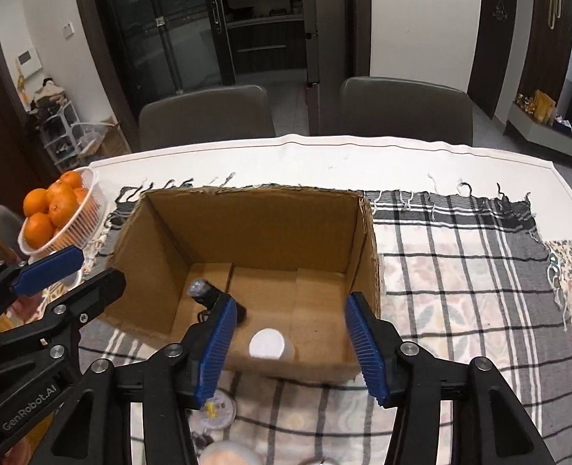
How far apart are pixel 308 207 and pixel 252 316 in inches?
6.23

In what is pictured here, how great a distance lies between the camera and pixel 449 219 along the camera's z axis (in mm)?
382

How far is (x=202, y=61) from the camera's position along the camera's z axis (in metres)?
1.208

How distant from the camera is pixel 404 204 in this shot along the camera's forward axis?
40.4 centimetres

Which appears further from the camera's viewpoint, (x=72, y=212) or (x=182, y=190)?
(x=72, y=212)

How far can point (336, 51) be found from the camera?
121.4 centimetres

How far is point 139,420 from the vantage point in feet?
0.764

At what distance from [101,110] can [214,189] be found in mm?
1739

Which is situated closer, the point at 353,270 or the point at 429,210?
the point at 353,270

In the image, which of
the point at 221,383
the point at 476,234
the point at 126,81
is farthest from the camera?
the point at 126,81

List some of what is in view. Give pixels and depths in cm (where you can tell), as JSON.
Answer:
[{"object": "black flashlight", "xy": [211, 294]}, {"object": "open cardboard box", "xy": [251, 224], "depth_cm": 27.5}, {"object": "small white-capped jar", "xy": [267, 345]}]

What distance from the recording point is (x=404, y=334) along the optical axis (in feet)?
0.922

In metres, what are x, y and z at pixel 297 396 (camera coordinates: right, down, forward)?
(0.012, 0.183, 0.253)

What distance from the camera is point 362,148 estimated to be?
0.521m

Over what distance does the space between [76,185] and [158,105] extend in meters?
0.289

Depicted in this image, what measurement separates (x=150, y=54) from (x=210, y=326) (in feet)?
5.575

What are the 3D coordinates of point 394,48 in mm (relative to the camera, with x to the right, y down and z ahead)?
(530, -901, 974)

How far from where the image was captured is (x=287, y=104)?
225.2 cm
